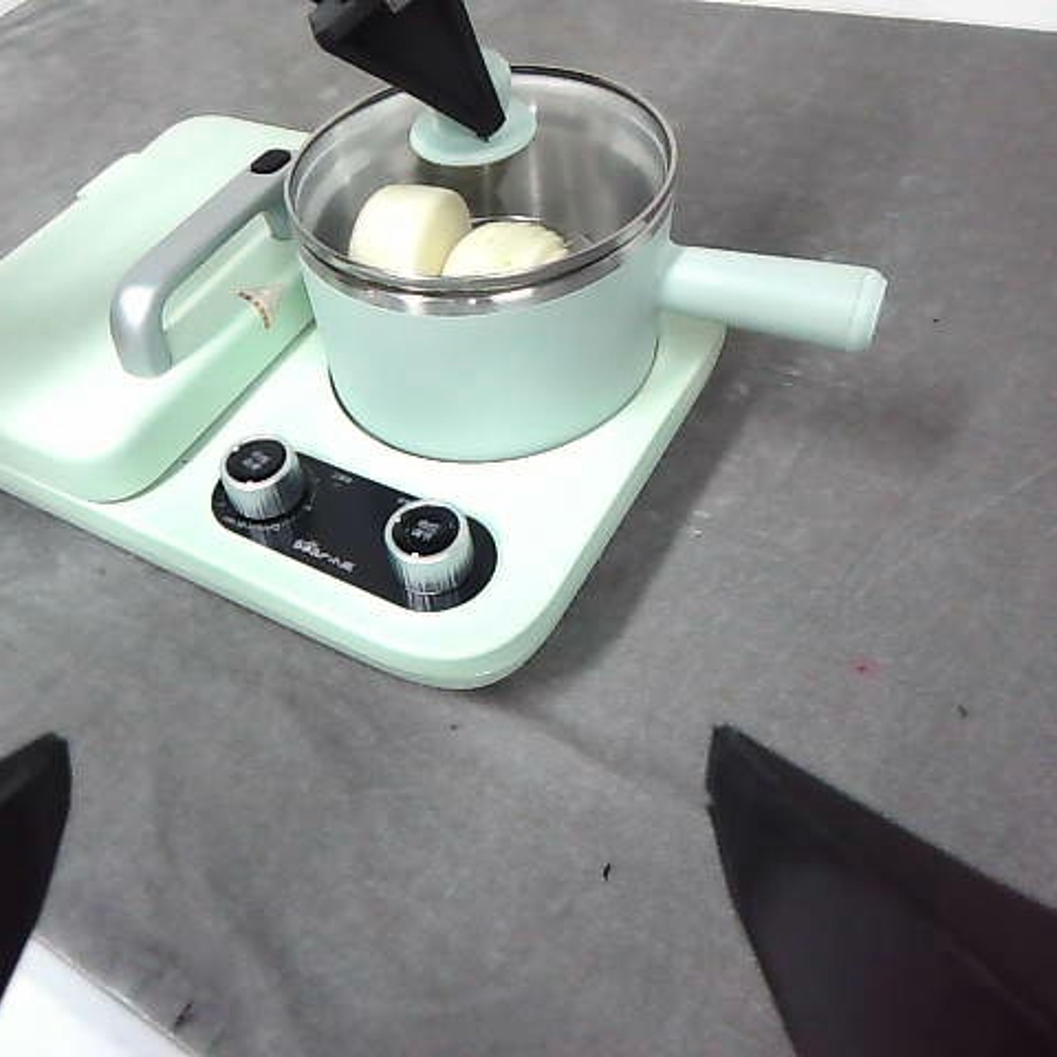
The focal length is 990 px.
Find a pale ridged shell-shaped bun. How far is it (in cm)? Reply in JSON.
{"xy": [507, 247], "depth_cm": 41.3}
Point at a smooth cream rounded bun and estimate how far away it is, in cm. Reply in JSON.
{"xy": [408, 227], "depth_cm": 42.5}
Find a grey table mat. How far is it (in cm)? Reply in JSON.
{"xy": [855, 619], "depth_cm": 40.8}
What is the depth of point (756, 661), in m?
0.403
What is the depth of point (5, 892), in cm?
10.5
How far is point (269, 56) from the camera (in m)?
0.838
